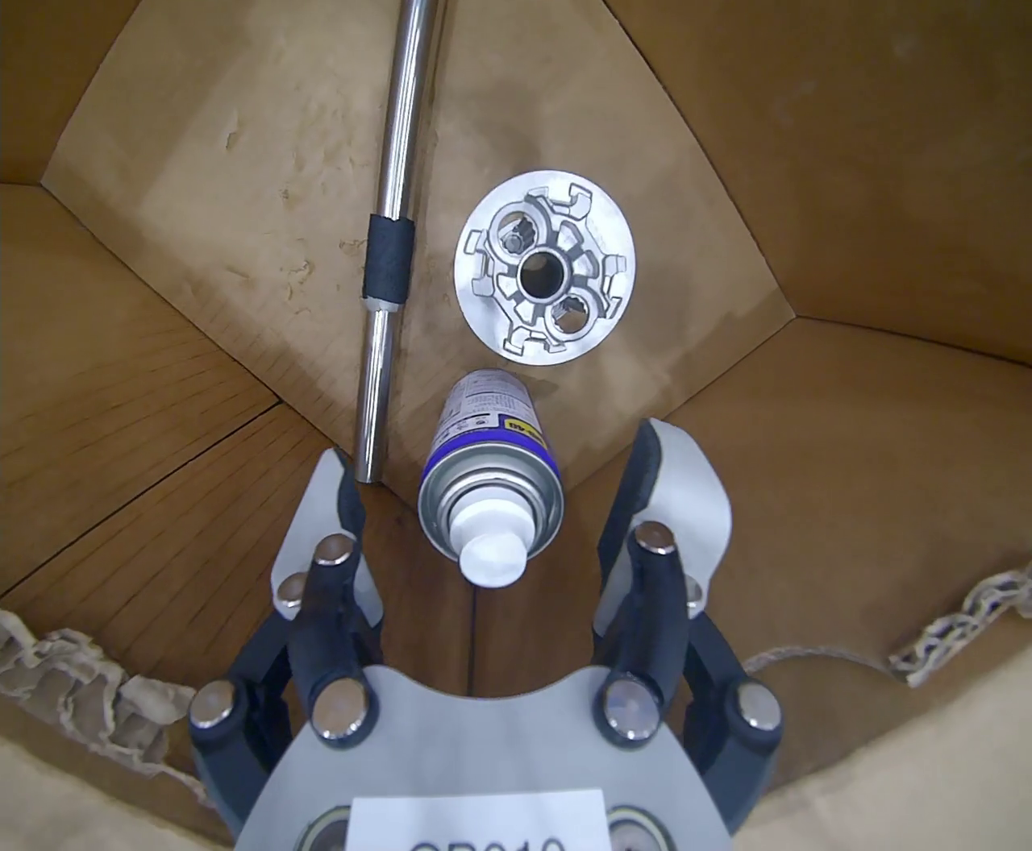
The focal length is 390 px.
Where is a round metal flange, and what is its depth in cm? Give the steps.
Location: (547, 269)
Endpoints: (544, 171), (544, 364)
Apparent size = 364 - 171 = 193 px
Actual size ≈ 9.4 cm
Depth = focal length × actual size / apparent size = 390 × 9.4 / 193 = 19.0 cm
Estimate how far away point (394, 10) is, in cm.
14.7
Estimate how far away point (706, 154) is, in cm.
17.3
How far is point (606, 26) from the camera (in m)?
0.15
